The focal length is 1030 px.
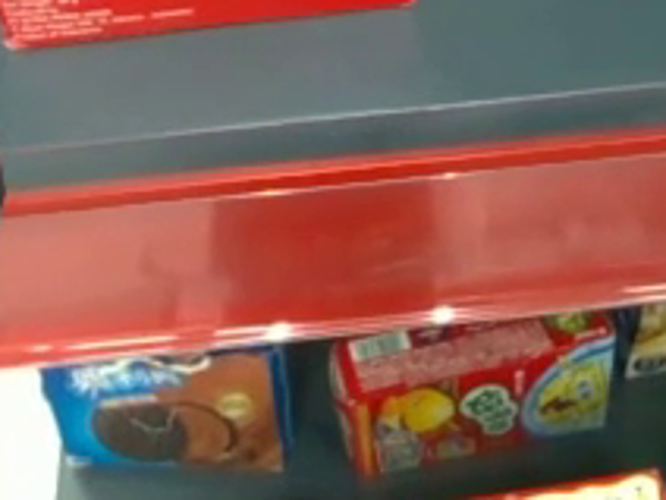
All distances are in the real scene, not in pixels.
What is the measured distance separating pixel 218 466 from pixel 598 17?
38.7cm

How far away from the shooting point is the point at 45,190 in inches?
8.08

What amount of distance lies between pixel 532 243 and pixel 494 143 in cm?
2.3

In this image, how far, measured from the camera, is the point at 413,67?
0.722 feet

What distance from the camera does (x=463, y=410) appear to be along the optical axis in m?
0.529

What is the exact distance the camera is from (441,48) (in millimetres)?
224

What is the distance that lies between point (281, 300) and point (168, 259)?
25 millimetres

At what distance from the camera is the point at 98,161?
207mm

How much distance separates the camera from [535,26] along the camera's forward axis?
228mm

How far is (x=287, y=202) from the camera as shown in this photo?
0.205 meters

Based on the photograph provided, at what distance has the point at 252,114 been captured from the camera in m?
0.210

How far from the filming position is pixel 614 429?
21.99 inches

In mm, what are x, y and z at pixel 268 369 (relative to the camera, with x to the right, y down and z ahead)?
(-32, 59, 513)

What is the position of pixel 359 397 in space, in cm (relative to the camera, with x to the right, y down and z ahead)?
(1.3, 7.3, 51.1)

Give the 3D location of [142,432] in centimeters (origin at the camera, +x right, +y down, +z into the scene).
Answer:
(-10.0, 9.6, 54.0)
